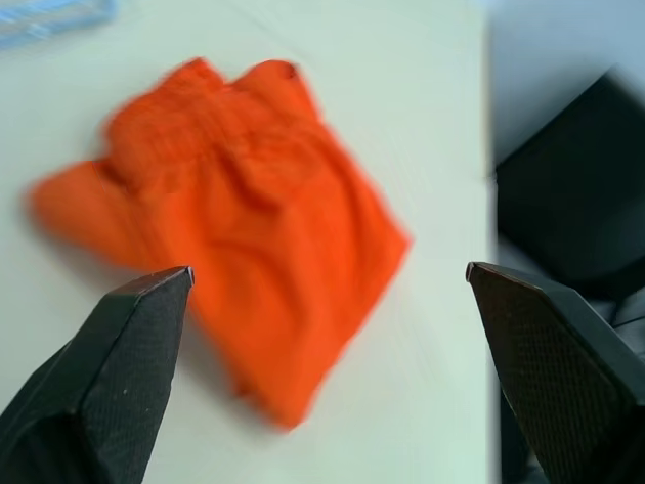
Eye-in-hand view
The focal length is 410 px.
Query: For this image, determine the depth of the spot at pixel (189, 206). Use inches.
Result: 8.1 inches.
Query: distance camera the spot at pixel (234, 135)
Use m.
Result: 0.240 metres.
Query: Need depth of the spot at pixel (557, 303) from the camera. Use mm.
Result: 71 millimetres.
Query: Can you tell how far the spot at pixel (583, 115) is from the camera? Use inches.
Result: 32.8 inches.
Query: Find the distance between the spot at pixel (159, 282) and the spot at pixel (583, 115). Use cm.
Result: 98.1 centimetres.
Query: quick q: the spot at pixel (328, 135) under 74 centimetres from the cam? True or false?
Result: True.
